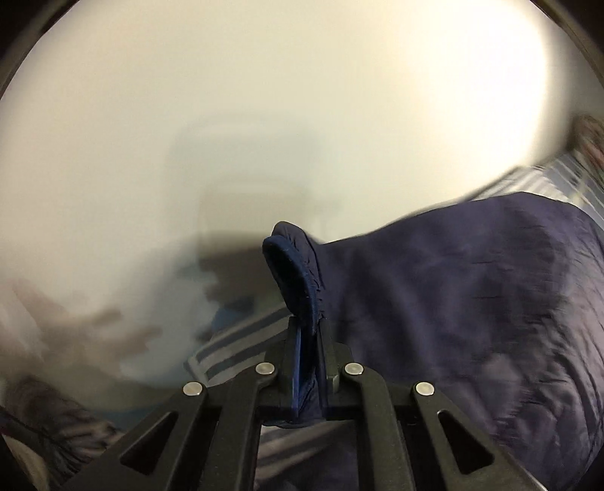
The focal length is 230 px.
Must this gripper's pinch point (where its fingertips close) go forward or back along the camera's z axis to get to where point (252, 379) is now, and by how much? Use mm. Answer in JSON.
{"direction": "back", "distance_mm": 56}

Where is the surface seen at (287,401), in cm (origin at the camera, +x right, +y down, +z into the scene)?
(-0.5, 4.6, 6.8)

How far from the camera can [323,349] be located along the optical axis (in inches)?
3.63

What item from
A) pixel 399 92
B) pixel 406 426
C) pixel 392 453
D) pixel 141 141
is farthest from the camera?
pixel 399 92

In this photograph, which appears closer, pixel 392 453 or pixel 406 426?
pixel 392 453

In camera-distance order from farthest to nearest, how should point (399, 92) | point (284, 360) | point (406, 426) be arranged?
1. point (399, 92)
2. point (284, 360)
3. point (406, 426)

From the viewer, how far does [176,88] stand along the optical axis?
12.8 cm

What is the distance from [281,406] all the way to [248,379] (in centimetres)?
1.5

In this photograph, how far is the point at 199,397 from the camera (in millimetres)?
63

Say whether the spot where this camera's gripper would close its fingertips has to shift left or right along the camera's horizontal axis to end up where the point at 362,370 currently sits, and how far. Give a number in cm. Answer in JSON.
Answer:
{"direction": "right", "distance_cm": 2.0}

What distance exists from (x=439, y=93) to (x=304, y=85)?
18.9 centimetres

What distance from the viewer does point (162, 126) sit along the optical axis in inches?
5.77

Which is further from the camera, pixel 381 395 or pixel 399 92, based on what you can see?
pixel 399 92

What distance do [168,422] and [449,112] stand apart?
39.9 cm

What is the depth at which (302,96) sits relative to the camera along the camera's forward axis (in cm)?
17.4

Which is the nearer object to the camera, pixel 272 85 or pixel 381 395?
pixel 381 395

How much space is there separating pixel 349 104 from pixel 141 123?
196 millimetres

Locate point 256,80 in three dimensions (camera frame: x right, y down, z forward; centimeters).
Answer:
(-4.0, -15.4, 15.0)

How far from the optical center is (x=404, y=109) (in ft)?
0.69

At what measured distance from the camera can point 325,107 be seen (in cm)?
18.8

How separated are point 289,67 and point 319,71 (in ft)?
0.10

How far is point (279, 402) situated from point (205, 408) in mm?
26

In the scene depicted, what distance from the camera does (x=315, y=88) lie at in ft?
0.56

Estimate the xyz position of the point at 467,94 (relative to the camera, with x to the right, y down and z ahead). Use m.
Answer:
(0.242, -0.247, 0.208)

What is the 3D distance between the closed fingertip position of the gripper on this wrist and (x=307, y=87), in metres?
0.20

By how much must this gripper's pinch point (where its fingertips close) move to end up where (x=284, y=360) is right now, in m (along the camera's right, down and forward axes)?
(-0.008, 0.002, -0.044)

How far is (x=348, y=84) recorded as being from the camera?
0.579 feet
